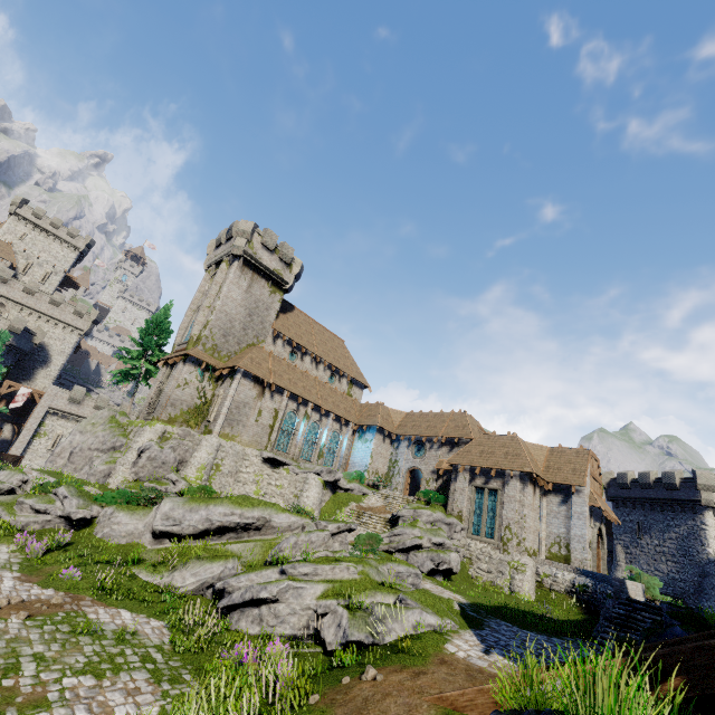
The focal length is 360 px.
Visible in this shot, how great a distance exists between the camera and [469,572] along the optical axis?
24.9m

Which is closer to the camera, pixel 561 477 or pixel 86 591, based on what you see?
pixel 86 591

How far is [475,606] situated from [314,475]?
14.9 m

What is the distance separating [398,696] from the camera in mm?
7184

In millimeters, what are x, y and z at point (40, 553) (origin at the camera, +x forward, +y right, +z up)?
(13789, -12216, -7562)

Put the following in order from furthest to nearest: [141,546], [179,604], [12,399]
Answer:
[12,399]
[141,546]
[179,604]

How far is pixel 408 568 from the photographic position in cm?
1490

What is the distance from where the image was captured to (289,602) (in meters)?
12.1

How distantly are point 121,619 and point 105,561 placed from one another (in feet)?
15.2

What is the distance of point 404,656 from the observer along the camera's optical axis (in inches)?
352

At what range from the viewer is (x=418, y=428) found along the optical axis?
3734cm

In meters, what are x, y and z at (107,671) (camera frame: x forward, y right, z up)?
(8.14, -5.69, -7.16)

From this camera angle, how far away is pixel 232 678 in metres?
9.16

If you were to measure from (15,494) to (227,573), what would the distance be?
11.6 metres

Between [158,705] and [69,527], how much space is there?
42.9 ft

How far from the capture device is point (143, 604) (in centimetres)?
1228

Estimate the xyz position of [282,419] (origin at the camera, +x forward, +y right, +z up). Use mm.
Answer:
(32125, -6776, -5572)

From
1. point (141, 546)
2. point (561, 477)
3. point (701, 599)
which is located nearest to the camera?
point (141, 546)

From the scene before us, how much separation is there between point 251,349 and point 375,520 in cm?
1792

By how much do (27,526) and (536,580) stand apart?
2820 centimetres

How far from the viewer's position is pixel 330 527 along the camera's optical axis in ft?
57.6

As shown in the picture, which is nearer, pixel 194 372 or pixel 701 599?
pixel 194 372

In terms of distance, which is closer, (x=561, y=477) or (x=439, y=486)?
(x=561, y=477)
